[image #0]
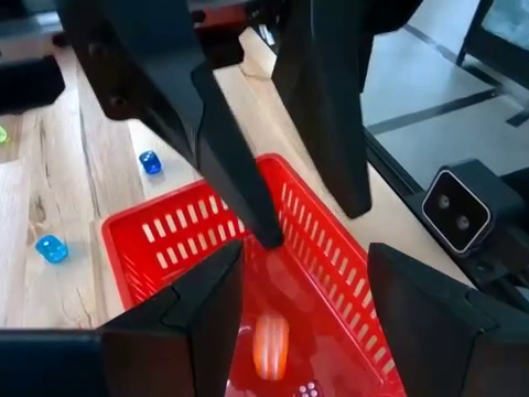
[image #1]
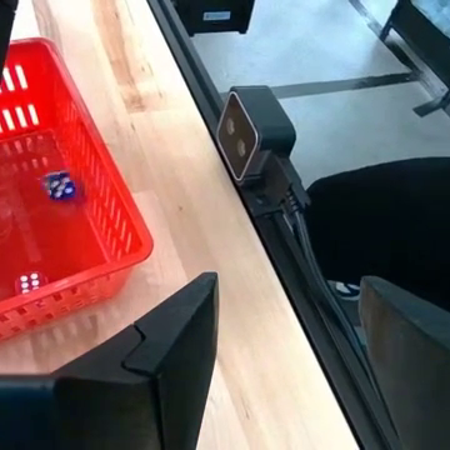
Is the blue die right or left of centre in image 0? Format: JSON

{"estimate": "left"}

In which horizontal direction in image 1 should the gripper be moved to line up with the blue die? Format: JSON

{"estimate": "left"}

